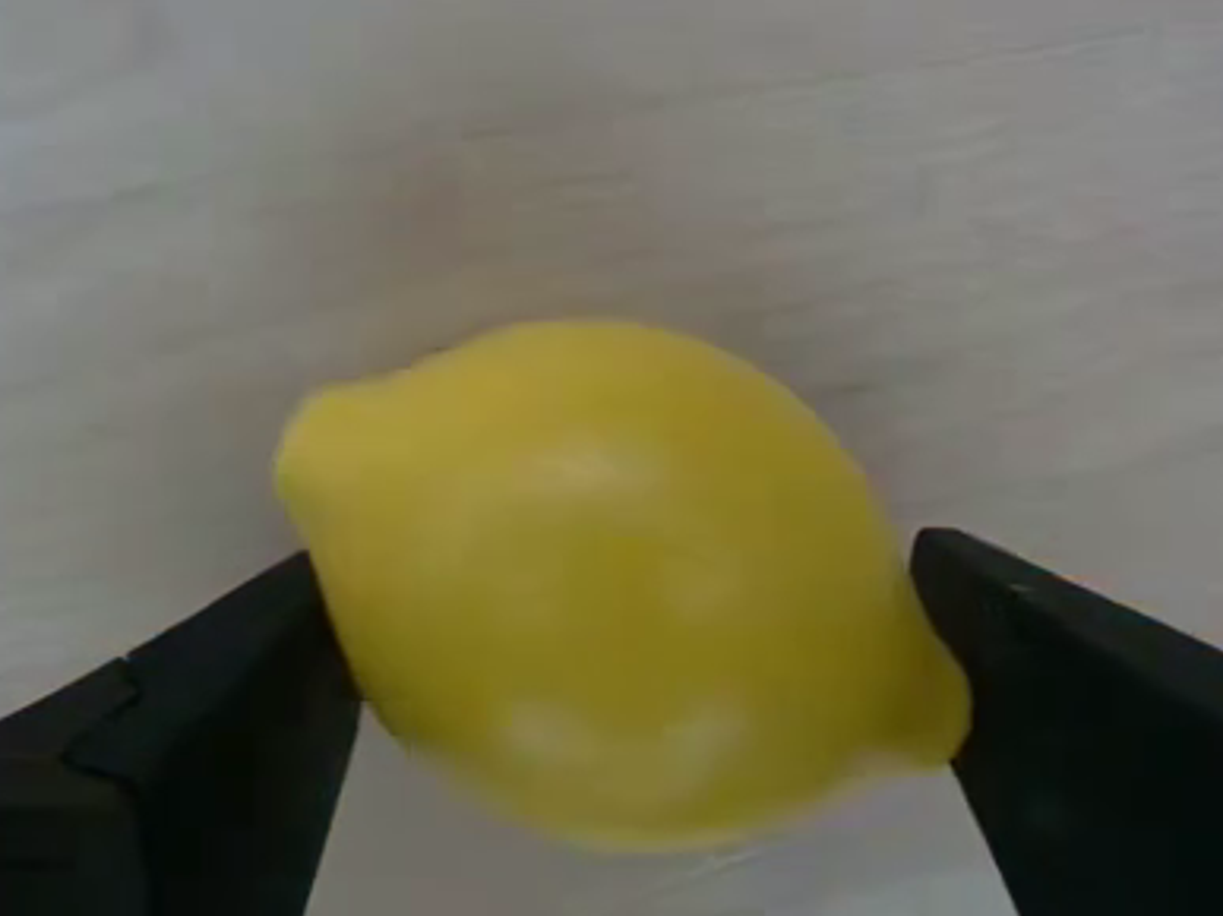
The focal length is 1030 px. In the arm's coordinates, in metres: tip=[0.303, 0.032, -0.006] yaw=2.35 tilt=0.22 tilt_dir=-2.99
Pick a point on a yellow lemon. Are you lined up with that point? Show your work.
Yellow lemon: at (608, 576)
Where the gripper would land: (616, 573)
Error right in the picture ≈ -0.008 m
Error up in the picture ≈ 0.012 m
Picture right, in the arm's axes = (cos(yaw), sin(yaw)) = (cos(2.35), sin(2.35)) = (-0.703, 0.711)
Picture up, in the arm's axes = (-sin(yaw), cos(yaw)) = (-0.711, -0.703)
Move = error right · picture right + error up · picture up = -0.008 · (-0.703, 0.711) + 0.012 · (-0.711, -0.703) = (-0.003, -0.014) m
New position = tip + move = (0.303, 0.032) + (-0.003, -0.014) = (0.300, 0.018) m
Distance to move = √((-0.003)² + (-0.014)²) = 0.014 m
Lined up (within 0.02 m)? 0.014 < 0.02, so yes
